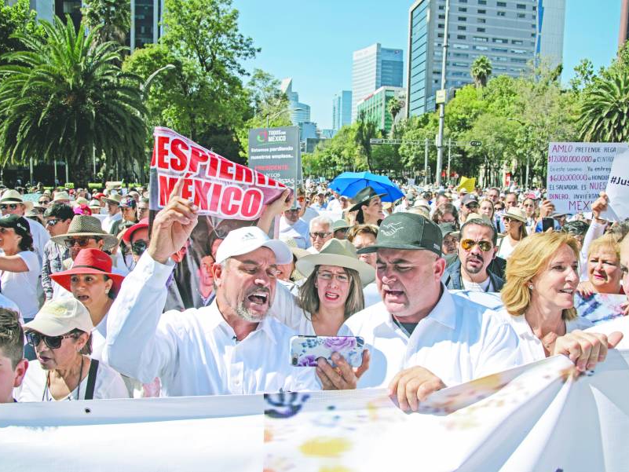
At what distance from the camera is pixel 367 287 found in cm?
462

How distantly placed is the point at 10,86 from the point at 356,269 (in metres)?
24.8

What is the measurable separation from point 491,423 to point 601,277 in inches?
97.2

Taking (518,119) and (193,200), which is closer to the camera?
(193,200)

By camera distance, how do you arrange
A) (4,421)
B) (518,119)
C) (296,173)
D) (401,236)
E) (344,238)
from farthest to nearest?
(518,119)
(296,173)
(344,238)
(401,236)
(4,421)

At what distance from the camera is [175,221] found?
2.61 metres

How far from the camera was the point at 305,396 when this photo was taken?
219 cm

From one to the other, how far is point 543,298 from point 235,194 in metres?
1.95

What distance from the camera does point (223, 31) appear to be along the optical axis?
104 ft

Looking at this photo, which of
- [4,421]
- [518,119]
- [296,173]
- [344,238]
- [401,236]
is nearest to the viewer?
[4,421]

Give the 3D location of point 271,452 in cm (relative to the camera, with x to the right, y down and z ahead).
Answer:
(-17, 84, 216)

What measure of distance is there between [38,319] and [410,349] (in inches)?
78.6

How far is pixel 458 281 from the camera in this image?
16.6 feet

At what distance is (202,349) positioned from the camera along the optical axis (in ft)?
8.99

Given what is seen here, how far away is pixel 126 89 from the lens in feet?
79.3

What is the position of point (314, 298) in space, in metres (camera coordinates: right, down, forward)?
(0.00, 0.45, 3.94)

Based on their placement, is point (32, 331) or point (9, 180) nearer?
point (32, 331)

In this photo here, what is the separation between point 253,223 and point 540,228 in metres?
5.87

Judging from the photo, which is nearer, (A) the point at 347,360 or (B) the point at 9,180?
(A) the point at 347,360

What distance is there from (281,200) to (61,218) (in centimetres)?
458

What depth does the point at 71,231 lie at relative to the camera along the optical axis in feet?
19.0

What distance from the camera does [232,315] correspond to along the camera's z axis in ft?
9.40

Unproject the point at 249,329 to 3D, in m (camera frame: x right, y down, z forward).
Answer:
(-0.34, 0.49, 2.88)
